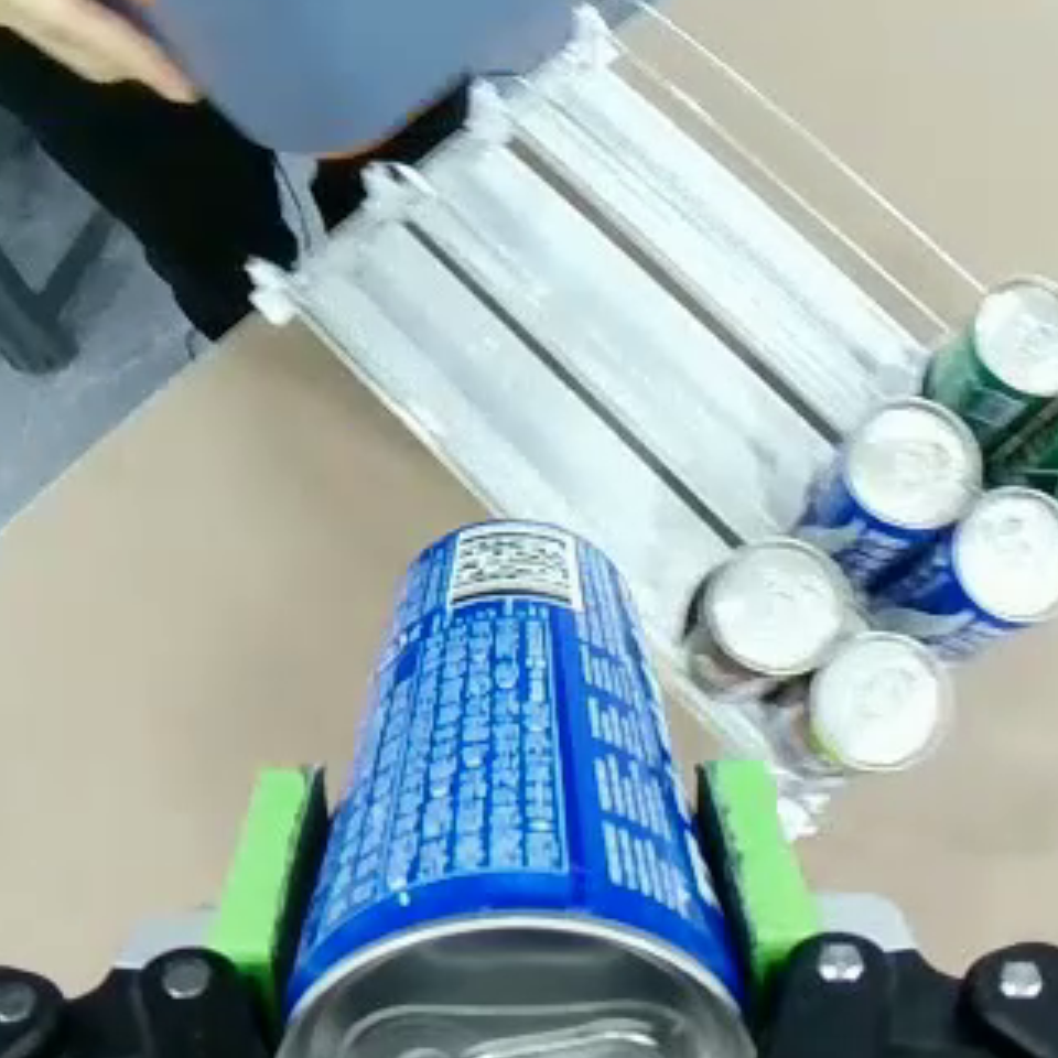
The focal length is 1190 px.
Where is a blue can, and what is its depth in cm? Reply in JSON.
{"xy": [517, 1036], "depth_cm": 10.1}
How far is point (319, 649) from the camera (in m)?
0.560
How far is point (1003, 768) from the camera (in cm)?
53.0
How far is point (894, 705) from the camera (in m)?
0.420
